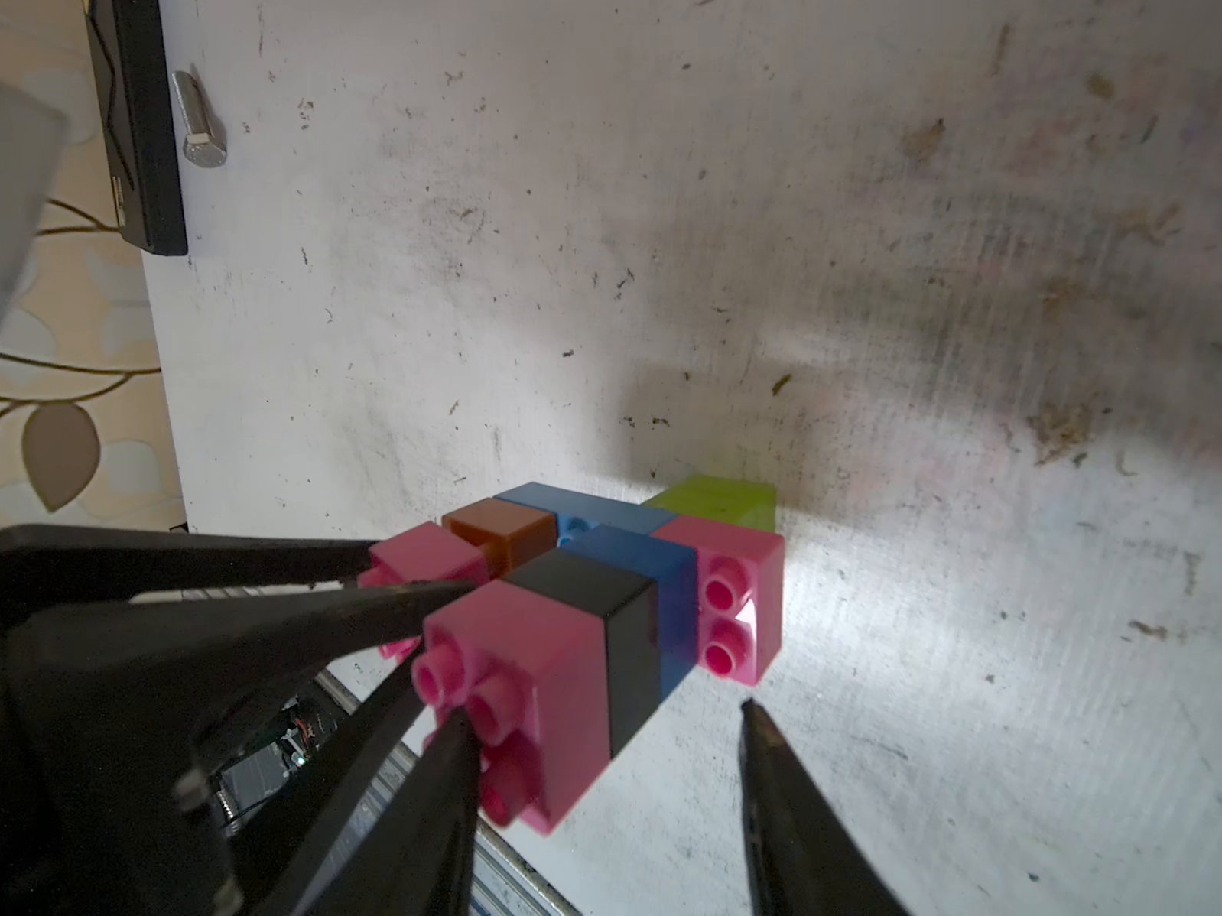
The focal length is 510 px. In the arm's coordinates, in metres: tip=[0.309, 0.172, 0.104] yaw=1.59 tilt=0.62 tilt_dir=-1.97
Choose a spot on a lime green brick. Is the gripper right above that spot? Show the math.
Lime green brick: pixel (704, 497)
Spot straight below the gripper: (717, 618)
Error right in the image ≈ -0.023 m
Error up in the image ≈ 0.016 m
Image right, in the arm's axes = (cos(yaw), sin(yaw)) = (cos(1.59), sin(1.59)) = (-0.019, 1.000)
Image up, in the arm's axes = (-sin(yaw), cos(yaw)) = (-1.000, -0.019)
Move = error right * image right + error up * image up = -0.023 * (-0.019, 1.000) + 0.016 * (-1.000, -0.019) = (-0.016, -0.023) m
Target = tip + move = (0.309, 0.172) + (-0.016, -0.023) = (0.293, 0.149) m
Length of the move = sqrt((-0.016)^2 + (-0.023)^2) = 0.028 m
Lined up (within 0.02 m)? 0.028 >= 0.02, so no
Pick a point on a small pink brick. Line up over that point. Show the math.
Small pink brick: pixel (740, 554)
Spot straight below the gripper: (717, 618)
Error right in the image ≈ 0.003 m
Error up in the image ≈ 0.016 m
Image right, in the arm's axes = (cos(yaw), sin(yaw)) = (cos(1.59), sin(1.59)) = (-0.019, 1.000)
Image up, in the arm's axes = (-sin(yaw), cos(yaw)) = (-1.000, -0.019)
Move = error right * image right + error up * image up = 0.003 * (-0.019, 1.000) + 0.016 * (-1.000, -0.019) = (-0.016, 0.003) m
Target = tip + move = (0.309, 0.172) + (-0.016, 0.003) = (0.293, 0.175) m
Length of the move = sqrt((-0.016)^2 + 0.003^2) = 0.016 m
Lined up before moving (within 0.02 m)? 0.016 < 0.02, so yes
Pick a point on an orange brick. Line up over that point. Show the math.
Orange brick: pixel (516, 531)
Spot straight below the gripper: (717, 618)
Error right in the image ≈ -0.062 m
Error up in the image ≈ 0.012 m
Image right, in the arm's axes = (cos(yaw), sin(yaw)) = (cos(1.59), sin(1.59)) = (-0.019, 1.000)
Image up, in the arm's axes = (-sin(yaw), cos(yaw)) = (-1.000, -0.019)
Move = error right * image right + error up * image up = -0.062 * (-0.019, 1.000) + 0.012 * (-1.000, -0.019) = (-0.011, -0.062) m
Target = tip + move = (0.309, 0.172) + (-0.011, -0.062) = (0.298, 0.110) m
Length of the move = sqrt((-0.011)^2 + (-0.062)^2) = 0.063 m
Lined up before moving (within 0.02 m)? 0.063 >= 0.02, so no
